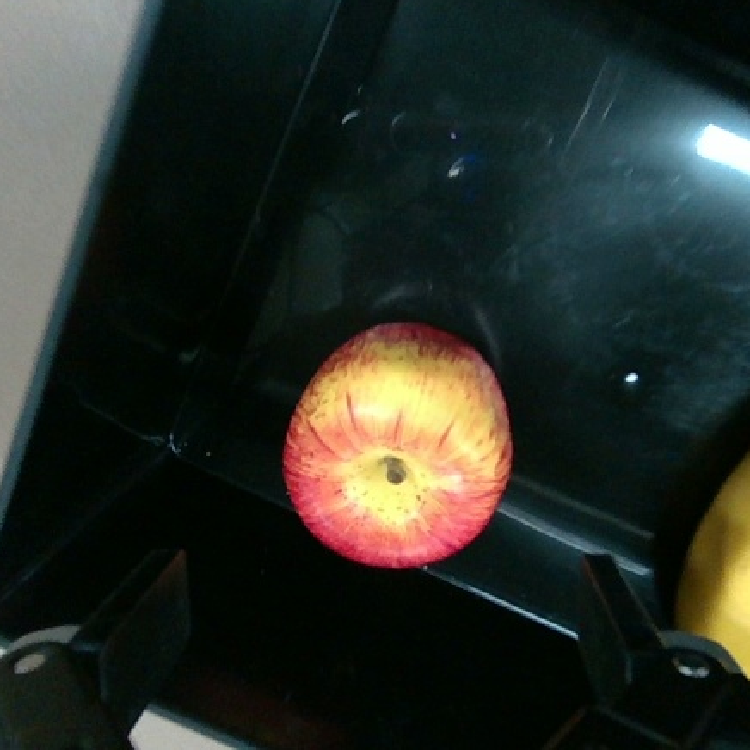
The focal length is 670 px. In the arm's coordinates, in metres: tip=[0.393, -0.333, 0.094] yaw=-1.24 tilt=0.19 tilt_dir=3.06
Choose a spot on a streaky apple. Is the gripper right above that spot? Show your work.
Streaky apple: at (398, 442)
Where the gripper would land: (398, 525)
Offset right in the image ≈ 0.001 m
Offset up in the image ≈ 0.028 m
Image right, in the arm's axes = (cos(yaw), sin(yaw)) = (cos(-1.24), sin(-1.24)) = (0.325, -0.946)
Image up, in the arm's axes = (-sin(yaw), cos(yaw)) = (0.946, 0.325)
Move = offset right × image right + offset up × image up = 0.001 × (0.325, -0.946) + 0.028 × (0.946, 0.325) = (0.027, 0.008) m
Target = tip + move = (0.393, -0.333) + (0.027, 0.008) = (0.420, -0.325) m
Distance to move = √(0.027² + 0.008²) = 0.028 m
Lined up (within 0.02 m)? 0.028 ≥ 0.02, so no
